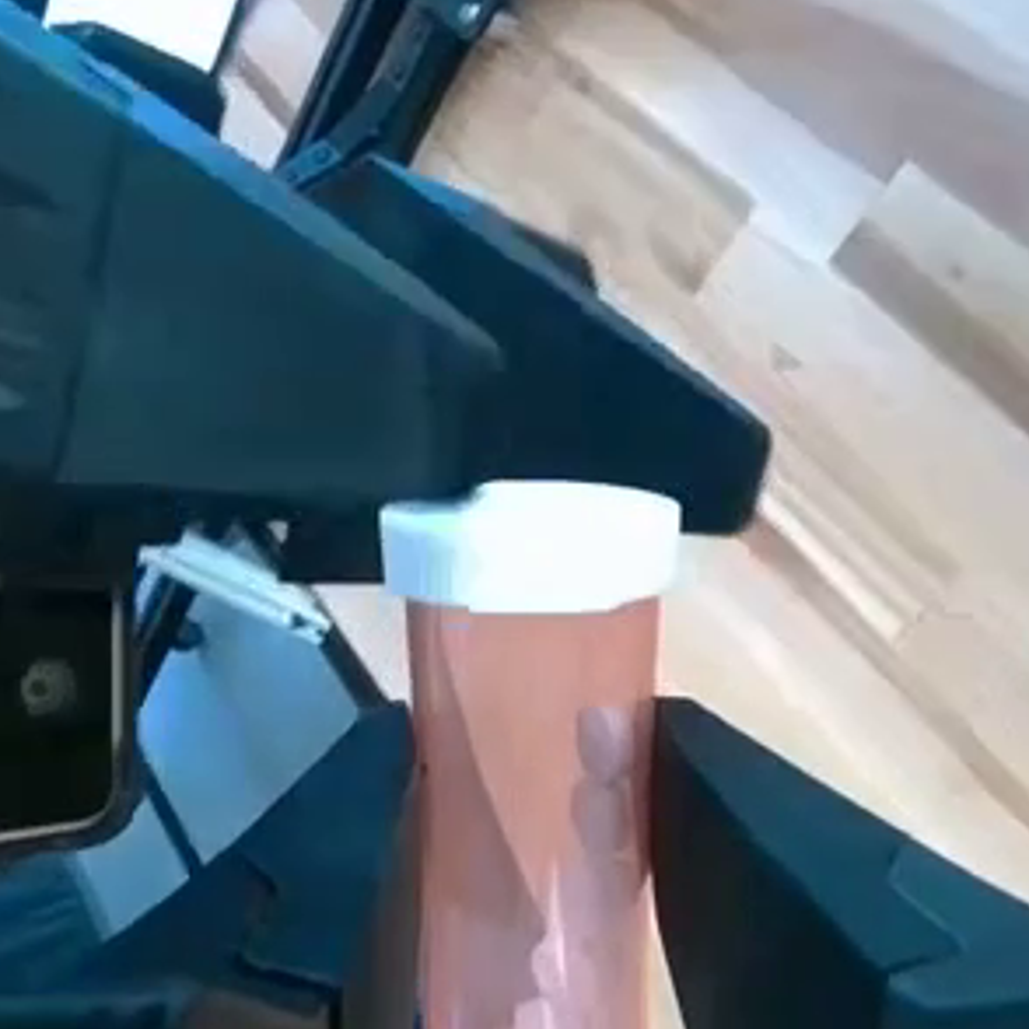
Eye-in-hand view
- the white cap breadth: 1.1 centimeters
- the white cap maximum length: 2.5 centimeters
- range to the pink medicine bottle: 9.7 centimeters
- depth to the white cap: 9.3 centimeters
